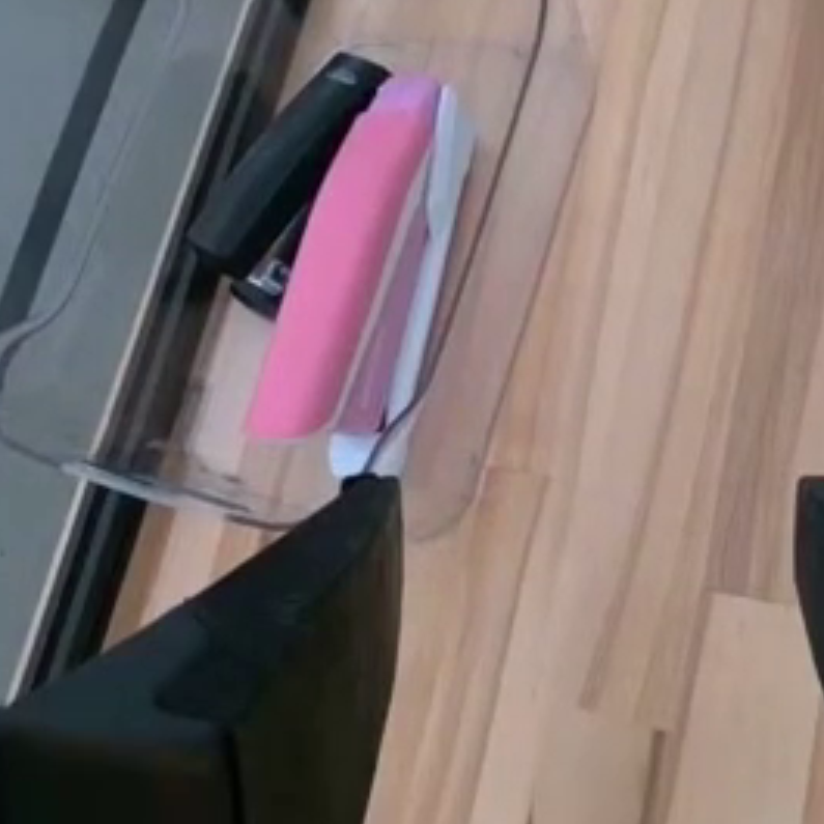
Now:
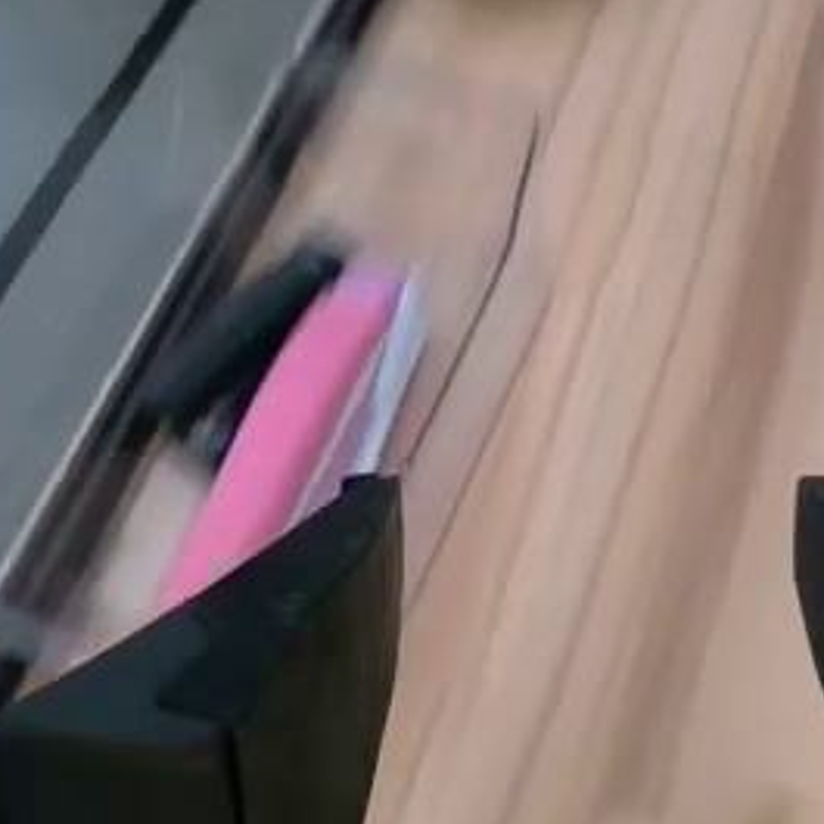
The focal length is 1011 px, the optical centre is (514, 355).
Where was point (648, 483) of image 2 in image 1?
[722, 261]
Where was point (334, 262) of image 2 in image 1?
[369, 71]
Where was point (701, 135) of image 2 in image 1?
out of view
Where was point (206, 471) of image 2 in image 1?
[271, 312]
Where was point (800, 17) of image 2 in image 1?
out of view
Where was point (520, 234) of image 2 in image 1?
[557, 22]
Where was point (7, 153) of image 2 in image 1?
[46, 53]
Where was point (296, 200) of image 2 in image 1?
[321, 22]
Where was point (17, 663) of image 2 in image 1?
[127, 522]
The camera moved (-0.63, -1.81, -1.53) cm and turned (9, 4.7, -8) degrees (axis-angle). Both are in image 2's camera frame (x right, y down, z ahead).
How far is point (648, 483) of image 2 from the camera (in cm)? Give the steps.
In image 1: (722, 261)
Lens distortion: small
With the camera's turn undone = (722, 261) rotated by (-9, -4.7, 8) degrees = (637, 444)
Shift in y = 444 - 483 = -39 px
Pixels from centre = 444 - 355 = 89 px
Depth = (focal length * move down - pixels from centre * move ahead) / shift = (1011 * (-1.81) - 89 * (-1.53)) / (-39) = (-1829.91 - (-136.17)) / (-39) = -1693.74 / (-39) = 43.4 cm
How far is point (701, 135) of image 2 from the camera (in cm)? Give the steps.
In image 1: out of view, so can't triangulate
Estimated depth: about 51.0 cm
